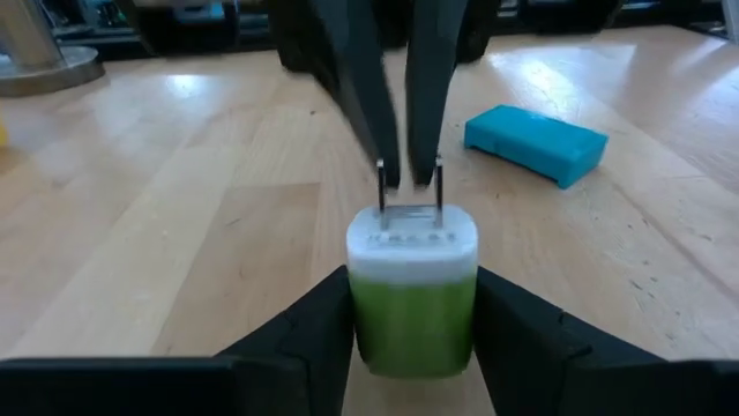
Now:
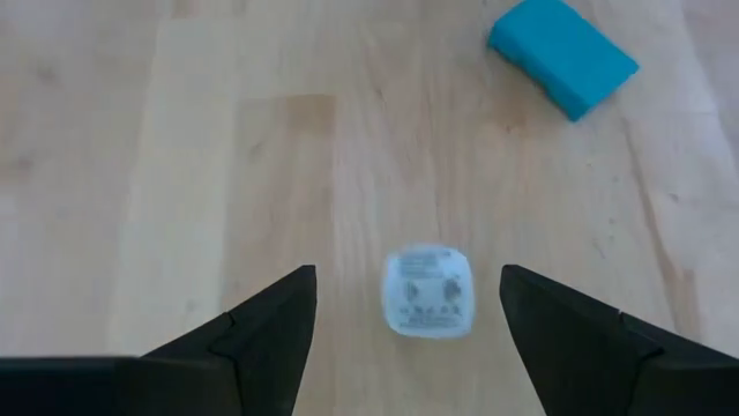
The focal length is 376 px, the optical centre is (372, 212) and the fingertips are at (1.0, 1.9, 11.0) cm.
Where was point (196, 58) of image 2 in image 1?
[199, 167]
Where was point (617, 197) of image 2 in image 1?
[638, 240]
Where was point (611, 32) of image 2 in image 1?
[575, 122]
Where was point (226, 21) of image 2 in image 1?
[233, 147]
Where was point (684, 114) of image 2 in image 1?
[675, 178]
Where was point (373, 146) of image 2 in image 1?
[358, 213]
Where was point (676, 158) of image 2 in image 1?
[687, 208]
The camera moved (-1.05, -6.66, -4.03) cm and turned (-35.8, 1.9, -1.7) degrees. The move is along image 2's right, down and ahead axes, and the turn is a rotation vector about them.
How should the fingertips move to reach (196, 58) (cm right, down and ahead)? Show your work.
Match in image 1: (199, 167)
Lens distortion: small
Corrected for the turn = (199, 167) rotated by (35.8, -1.9, 1.7) degrees = (124, -147)
Parallax in y = -147 - 58 = -205 px
Pixels from centre = -147 - 212 = -359 px
Depth = (focal length * move down - pixels from centre * move ahead) / parallax = (376 * (-6.66) - (-359) * (-4.03)) / (-205) = (-2504.16 - 1446.77) / (-205) = -3950.93 / (-205) = 19.3 cm
Right of the camera = (x - centre x) * depth / focal length = (196 - 372) * 19.3 / 376 = -9.0 cm
Down from the camera = (y - centre y) * depth / focal length = (58 - 212) * 19.3 / 376 = -7.9 cm
Offset = (right, down, depth) - fingertips = (-9.0, -7.9, 19.3) - (1.0, 1.9, 11.0) = (-10.0, -9.8, 8.3) cm
Between the fingers? no
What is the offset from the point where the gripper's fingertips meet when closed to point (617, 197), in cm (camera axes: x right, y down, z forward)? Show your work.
Match in image 1: (638, 240)
Lens distortion: small
Corrected for the turn = (638, 240) rotated by (35.8, -1.9, 1.7) degrees = (663, -6)
Parallax in y = -6 - 197 = -203 px
Pixels from centre = -6 - 212 = -218 px
Depth = (focal length * move down - pixels from centre * move ahead) / parallax = (376 * (-6.66) - (-218) * (-4.03)) / (-203) = (-2504.16 - 878.54) / (-203) = -3382.7 / (-203) = 16.7 cm
Right of the camera = (x - centre x) * depth / focal length = (617 - 372) * 16.7 / 376 = 10.9 cm
Down from the camera = (y - centre y) * depth / focal length = (197 - 212) * 16.7 / 376 = -0.7 cm
Offset = (right, down, depth) - fingertips = (10.9, -0.7, 16.7) - (1.0, 1.9, 11.0) = (9.9, -2.6, 5.7) cm
Between the fingers? no
